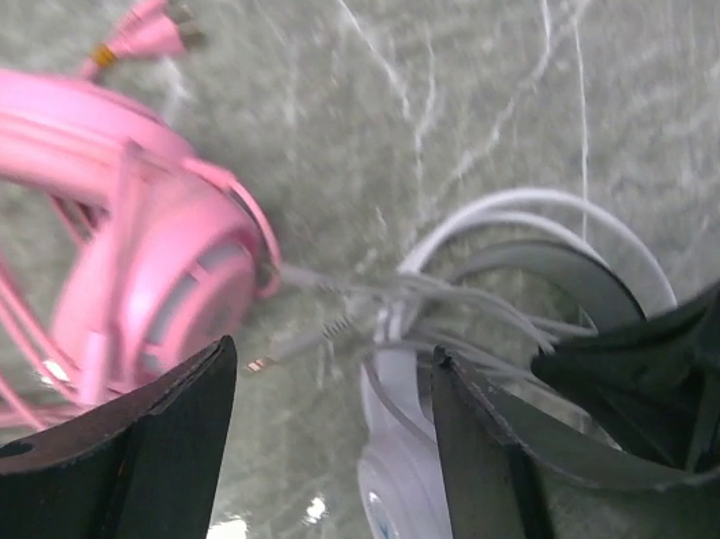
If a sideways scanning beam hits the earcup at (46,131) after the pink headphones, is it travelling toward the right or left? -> left
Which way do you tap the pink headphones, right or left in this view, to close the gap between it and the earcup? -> left
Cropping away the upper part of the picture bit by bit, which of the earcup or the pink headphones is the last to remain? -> the pink headphones
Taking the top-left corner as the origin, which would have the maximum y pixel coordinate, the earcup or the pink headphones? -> the pink headphones
